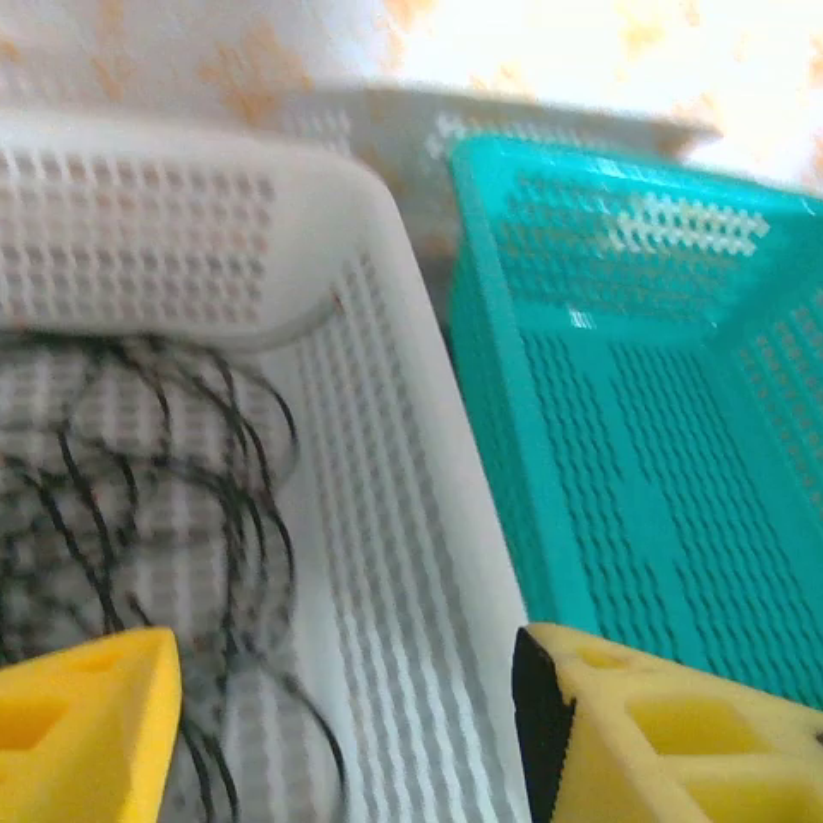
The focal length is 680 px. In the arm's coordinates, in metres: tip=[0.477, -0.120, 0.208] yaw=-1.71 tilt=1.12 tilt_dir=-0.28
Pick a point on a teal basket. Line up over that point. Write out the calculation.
Teal basket: pixel (672, 333)
Going straight down, the gripper lands at: (206, 817)
Gap right in the image ≈ 0.274 m
Gap up in the image ≈ 0.284 m
Image right, in the arm's axes = (cos(yaw), sin(yaw)) = (cos(-1.71), sin(-1.71)) = (-0.139, -0.990)
Image up, in the arm's axes = (-sin(yaw), cos(yaw)) = (0.990, -0.139)
Move = gap right * image right + gap up * image up = 0.274 * (-0.139, -0.990) + 0.284 * (0.990, -0.139) = (0.243, -0.311) m
New position = tip + move = (0.477, -0.120) + (0.243, -0.311) = (0.720, -0.431) m
Distance to move = sqrt(0.243^2 + (-0.311)^2) = 0.395 m
Lined up to begin with (within 0.02 m)? 0.395 >= 0.02, so no
